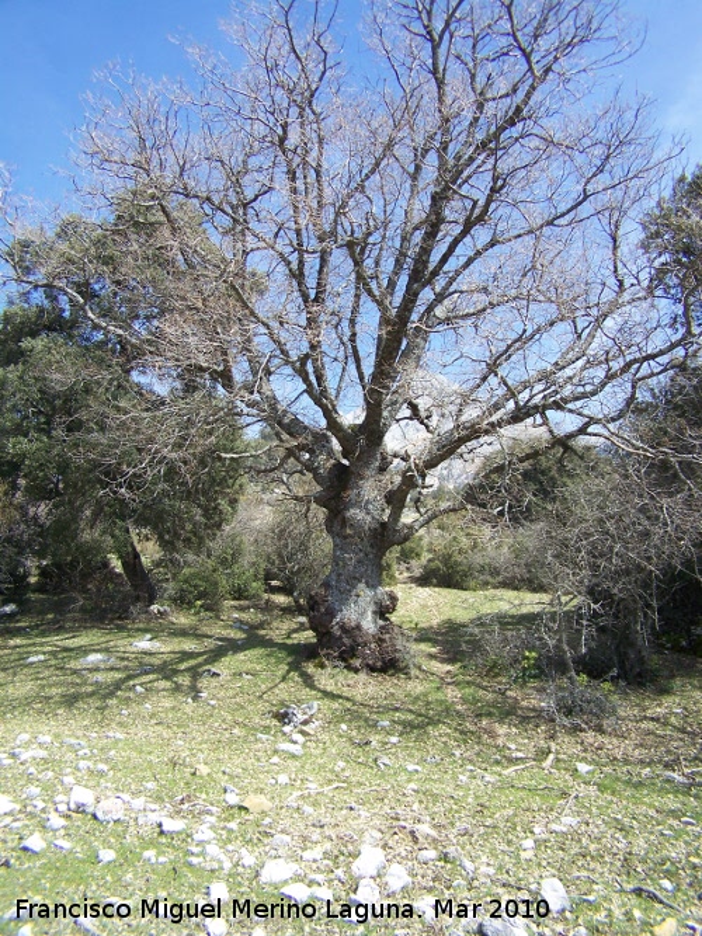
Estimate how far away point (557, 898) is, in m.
3.11
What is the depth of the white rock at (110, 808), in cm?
371.5
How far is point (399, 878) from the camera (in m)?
3.17
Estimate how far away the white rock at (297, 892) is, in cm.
299.4
